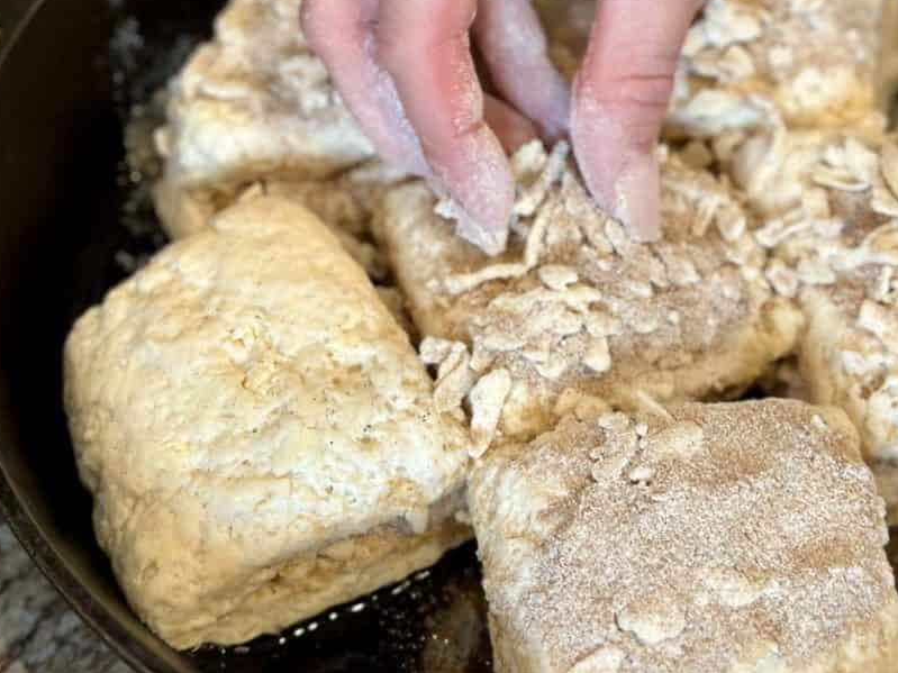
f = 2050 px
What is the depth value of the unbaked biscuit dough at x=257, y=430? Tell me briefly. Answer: 0.343 m.
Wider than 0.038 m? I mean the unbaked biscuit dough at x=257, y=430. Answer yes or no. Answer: Yes.
